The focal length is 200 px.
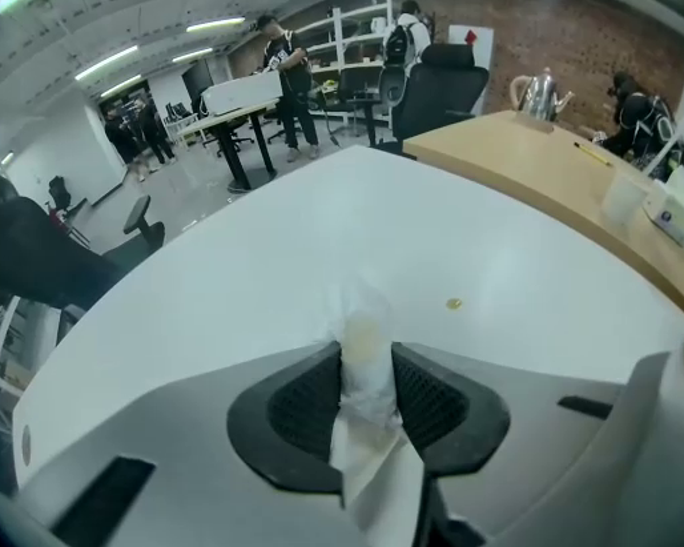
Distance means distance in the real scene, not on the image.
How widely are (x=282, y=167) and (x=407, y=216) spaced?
2383 millimetres

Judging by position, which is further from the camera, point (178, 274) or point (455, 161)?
point (455, 161)

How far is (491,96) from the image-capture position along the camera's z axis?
169.8cm

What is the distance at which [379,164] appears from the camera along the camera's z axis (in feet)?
0.85

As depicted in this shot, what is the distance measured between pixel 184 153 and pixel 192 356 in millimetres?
5551

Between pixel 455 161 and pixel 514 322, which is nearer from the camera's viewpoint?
pixel 514 322

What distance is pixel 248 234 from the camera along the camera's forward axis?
0.639 feet

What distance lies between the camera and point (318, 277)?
0.508 feet

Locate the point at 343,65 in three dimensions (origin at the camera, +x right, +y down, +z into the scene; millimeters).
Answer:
(-57, -3298, 2245)

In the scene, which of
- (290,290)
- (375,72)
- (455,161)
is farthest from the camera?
(375,72)

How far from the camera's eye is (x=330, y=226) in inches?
7.37

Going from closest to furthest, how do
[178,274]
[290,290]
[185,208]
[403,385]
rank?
[403,385] < [290,290] < [178,274] < [185,208]

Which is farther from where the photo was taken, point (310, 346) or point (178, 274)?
point (178, 274)

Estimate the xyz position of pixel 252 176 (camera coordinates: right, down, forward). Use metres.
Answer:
(-1.023, -1.055, 2.007)

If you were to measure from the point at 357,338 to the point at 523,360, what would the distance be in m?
0.11

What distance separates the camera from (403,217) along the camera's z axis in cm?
18.4

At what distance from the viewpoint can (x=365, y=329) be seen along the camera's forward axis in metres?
0.11

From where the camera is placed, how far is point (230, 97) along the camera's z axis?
1.22 meters

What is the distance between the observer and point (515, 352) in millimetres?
100

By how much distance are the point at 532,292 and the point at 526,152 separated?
41.1 centimetres

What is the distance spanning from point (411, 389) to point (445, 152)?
368mm

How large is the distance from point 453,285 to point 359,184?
163 millimetres

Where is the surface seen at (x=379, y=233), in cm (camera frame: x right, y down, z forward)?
(3.4, -3.6, 17.5)
